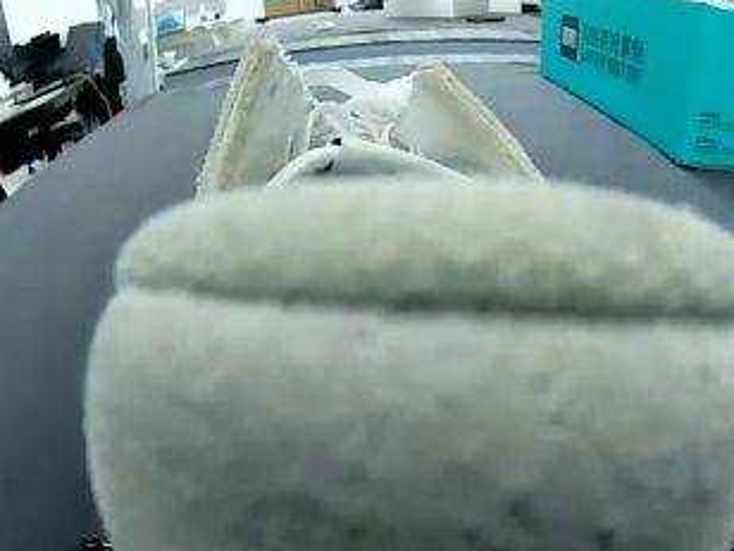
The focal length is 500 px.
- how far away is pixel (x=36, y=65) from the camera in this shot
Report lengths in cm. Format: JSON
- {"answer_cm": 359.7}
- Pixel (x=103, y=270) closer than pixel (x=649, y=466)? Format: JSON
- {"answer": false}
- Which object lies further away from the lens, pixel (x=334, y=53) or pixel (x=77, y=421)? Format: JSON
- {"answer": "pixel (x=334, y=53)"}
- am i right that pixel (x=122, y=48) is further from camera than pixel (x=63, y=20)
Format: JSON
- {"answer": false}
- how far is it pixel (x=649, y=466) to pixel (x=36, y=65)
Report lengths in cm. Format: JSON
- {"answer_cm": 512.7}
